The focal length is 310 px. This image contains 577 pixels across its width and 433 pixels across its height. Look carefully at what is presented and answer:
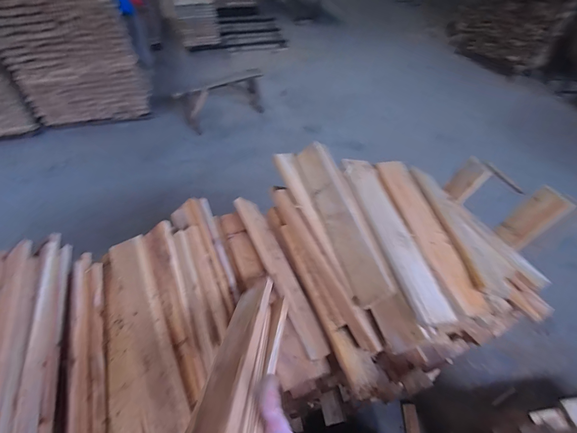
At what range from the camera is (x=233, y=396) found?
41.0 centimetres

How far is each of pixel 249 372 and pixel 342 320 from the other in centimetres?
32.5

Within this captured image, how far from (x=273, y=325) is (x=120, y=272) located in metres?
0.445

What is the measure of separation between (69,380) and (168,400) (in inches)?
9.80

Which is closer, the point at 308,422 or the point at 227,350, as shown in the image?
the point at 227,350

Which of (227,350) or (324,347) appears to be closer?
(227,350)

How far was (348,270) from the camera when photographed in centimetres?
75.7

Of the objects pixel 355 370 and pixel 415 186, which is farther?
pixel 415 186

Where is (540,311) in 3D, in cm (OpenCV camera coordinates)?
(64.1, 24.1, 79.1)

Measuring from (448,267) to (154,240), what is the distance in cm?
75.3

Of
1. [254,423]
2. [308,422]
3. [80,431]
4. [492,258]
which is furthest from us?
[308,422]

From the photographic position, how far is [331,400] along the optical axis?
41.61 inches

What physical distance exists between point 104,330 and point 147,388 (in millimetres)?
192

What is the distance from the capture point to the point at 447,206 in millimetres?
961

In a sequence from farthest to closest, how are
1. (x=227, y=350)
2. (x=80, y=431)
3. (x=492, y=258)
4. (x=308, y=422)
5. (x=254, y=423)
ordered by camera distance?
(x=308, y=422) > (x=492, y=258) > (x=80, y=431) > (x=227, y=350) > (x=254, y=423)

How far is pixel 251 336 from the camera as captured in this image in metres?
0.533

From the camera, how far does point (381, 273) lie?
70.1 centimetres

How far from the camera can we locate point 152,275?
77.6 cm

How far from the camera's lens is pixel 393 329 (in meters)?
0.656

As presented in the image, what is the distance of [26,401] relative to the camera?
62.2 cm

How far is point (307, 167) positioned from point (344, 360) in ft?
1.764

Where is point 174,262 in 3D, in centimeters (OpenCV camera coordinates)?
(-28.9, 11.7, 78.6)

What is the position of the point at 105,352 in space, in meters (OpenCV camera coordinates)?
(-0.416, 0.309, 0.706)
